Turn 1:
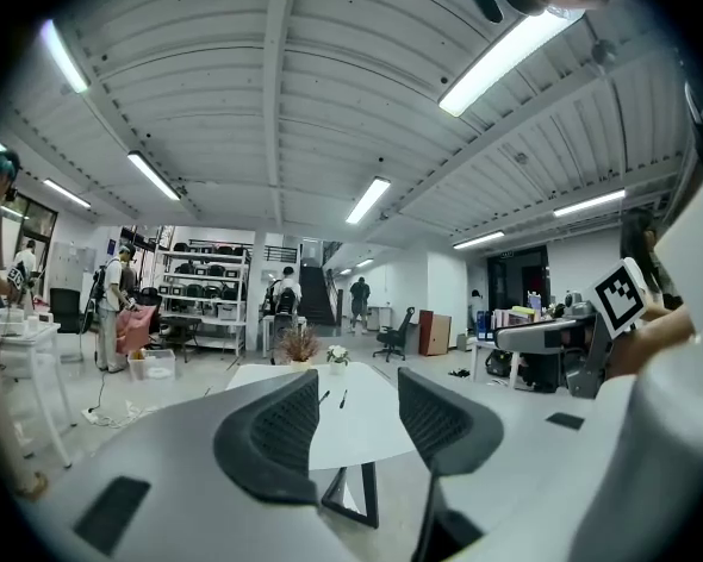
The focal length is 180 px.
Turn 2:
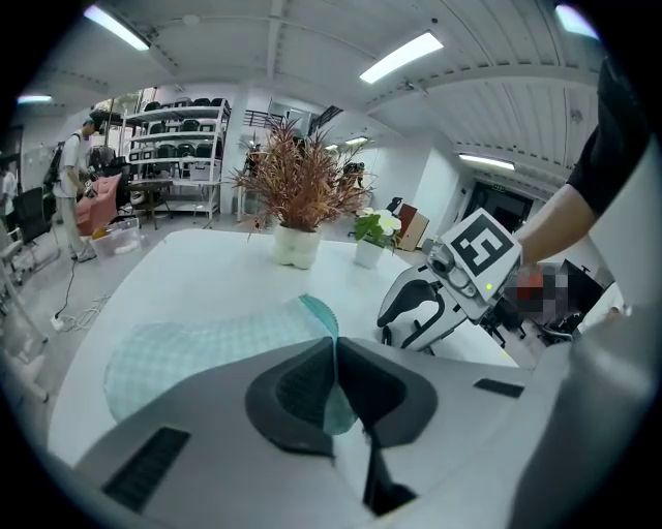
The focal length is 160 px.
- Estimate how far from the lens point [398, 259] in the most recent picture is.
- About 0.53 m.
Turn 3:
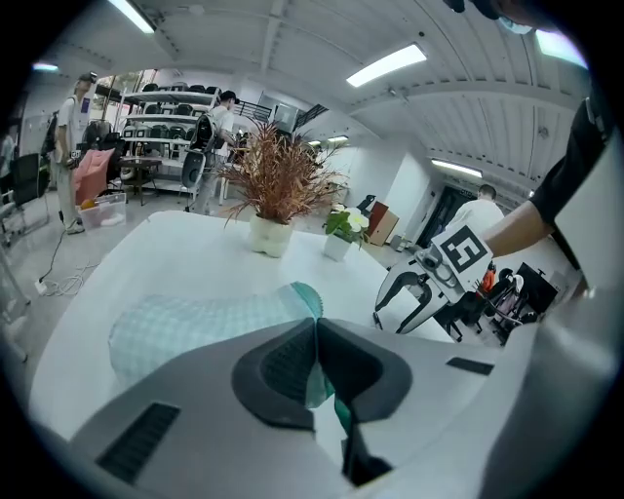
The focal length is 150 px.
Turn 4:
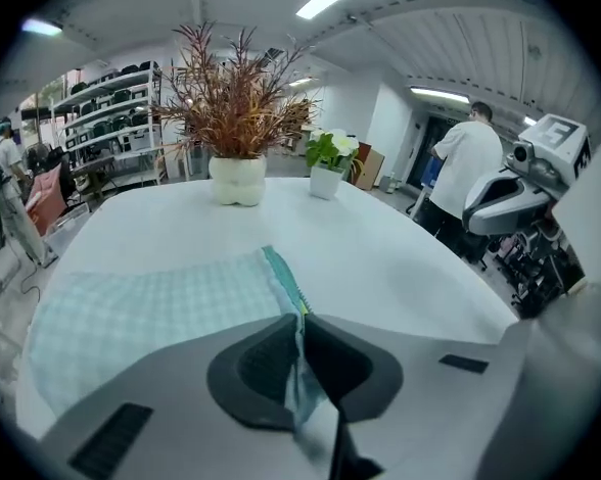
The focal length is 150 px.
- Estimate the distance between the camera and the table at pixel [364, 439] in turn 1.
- About 0.39 m.
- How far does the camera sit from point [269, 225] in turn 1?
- About 3.64 m.
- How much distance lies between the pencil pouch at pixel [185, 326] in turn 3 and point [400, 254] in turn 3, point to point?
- About 4.23 m.
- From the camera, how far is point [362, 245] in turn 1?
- About 4.80 m.
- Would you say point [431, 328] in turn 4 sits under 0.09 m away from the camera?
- Nope.
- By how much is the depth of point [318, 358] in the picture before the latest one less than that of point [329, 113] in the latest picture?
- 2.91 m.
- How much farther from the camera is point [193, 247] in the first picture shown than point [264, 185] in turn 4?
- 2.57 m.
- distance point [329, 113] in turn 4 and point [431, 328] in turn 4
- About 4.24 m.
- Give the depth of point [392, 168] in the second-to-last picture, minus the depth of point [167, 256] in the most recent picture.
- 2.72 m.
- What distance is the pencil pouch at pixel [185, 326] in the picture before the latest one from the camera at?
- About 0.13 m.
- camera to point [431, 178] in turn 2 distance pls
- About 2.78 m.
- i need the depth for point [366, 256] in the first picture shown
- About 4.90 m.
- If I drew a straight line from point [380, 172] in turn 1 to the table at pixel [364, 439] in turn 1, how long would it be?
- About 2.61 m.
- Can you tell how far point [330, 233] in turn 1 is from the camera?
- About 4.06 m.
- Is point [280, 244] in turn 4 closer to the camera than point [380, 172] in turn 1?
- Yep.
